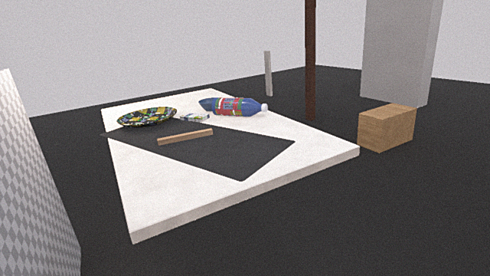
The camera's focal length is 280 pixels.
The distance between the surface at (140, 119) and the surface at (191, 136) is 0.355 m.
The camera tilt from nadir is 68°.
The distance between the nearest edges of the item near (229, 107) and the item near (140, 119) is 0.144 m.
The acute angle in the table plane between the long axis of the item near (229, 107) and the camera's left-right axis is 24°.
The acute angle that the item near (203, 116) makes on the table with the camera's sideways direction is 29°.
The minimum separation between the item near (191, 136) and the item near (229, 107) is 0.148 m.
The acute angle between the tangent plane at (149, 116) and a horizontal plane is 2°.
